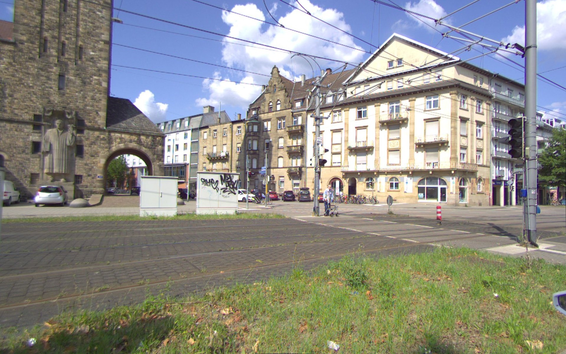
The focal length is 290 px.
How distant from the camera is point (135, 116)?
30.7 m

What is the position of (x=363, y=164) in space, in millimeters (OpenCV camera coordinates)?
(12366, -2216, 45792)

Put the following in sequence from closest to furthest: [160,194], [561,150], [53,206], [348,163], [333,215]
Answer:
[160,194], [333,215], [53,206], [348,163], [561,150]

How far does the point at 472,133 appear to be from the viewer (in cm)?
4077

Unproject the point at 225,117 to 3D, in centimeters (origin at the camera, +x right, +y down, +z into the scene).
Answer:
(-1570, -1558, 7699)

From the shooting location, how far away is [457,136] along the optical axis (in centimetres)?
3897

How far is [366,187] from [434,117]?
13.3 meters

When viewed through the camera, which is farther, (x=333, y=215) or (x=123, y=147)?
(x=123, y=147)

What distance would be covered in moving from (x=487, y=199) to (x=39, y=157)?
177 ft

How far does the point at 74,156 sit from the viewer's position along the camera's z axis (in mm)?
26911

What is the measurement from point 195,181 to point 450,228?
11.2 m

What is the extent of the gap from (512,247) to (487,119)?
44073 mm

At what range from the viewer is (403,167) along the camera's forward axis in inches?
1646

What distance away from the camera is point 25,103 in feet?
82.7

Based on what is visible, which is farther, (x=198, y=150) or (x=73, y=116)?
(x=198, y=150)

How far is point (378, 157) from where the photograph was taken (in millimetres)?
44056

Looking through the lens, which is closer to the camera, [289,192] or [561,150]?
[289,192]

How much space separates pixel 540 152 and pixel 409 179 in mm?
31369

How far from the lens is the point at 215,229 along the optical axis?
972 centimetres

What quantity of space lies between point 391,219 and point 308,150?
37.9m

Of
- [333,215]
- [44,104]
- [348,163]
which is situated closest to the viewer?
[333,215]

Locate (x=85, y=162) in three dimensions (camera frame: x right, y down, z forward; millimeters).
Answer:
(-18799, -1476, 27289)

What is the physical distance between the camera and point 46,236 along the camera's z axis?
24.6 ft
